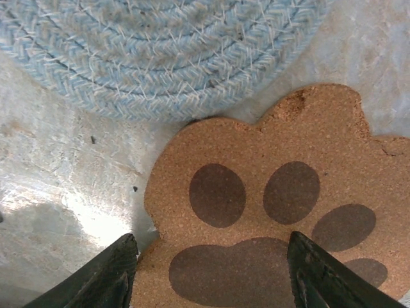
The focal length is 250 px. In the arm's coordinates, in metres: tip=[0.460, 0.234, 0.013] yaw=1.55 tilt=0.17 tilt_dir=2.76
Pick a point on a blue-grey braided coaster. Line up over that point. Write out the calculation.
Blue-grey braided coaster: at (172, 51)
Where the gripper would land: (212, 245)
Offset right in the picture ≈ -0.011 m
Offset up in the picture ≈ 0.068 m
Picture right, in the arm's axes = (cos(yaw), sin(yaw)) = (cos(1.55), sin(1.55)) = (0.021, 1.000)
Picture up, in the arm's axes = (-sin(yaw), cos(yaw)) = (-1.000, 0.021)
Move = offset right × picture right + offset up × picture up = -0.011 × (0.021, 1.000) + 0.068 × (-1.000, 0.021) = (-0.068, -0.010) m
Target = tip + move = (0.460, 0.234) + (-0.068, -0.010) = (0.392, 0.224) m
Length of the move = √((-0.068)² + (-0.010)²) = 0.069 m
Already lined up (within 0.02 m)? 0.069 ≥ 0.02, so no
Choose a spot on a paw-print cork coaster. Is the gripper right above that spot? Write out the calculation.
Paw-print cork coaster: at (269, 212)
Where the gripper would land: (212, 245)
Offset right in the picture ≈ 0.021 m
Offset up in the picture ≈ 0.013 m
Picture right, in the arm's axes = (cos(yaw), sin(yaw)) = (cos(1.55), sin(1.55)) = (0.021, 1.000)
Picture up, in the arm's axes = (-sin(yaw), cos(yaw)) = (-1.000, 0.021)
Move = offset right × picture right + offset up × picture up = 0.021 × (0.021, 1.000) + 0.013 × (-1.000, 0.021) = (-0.013, 0.021) m
Target = tip + move = (0.460, 0.234) + (-0.013, 0.021) = (0.447, 0.255) m
Length of the move = √((-0.013)² + 0.021²) = 0.025 m
Lined up (within 0.02 m)? 0.025 ≥ 0.02, so no
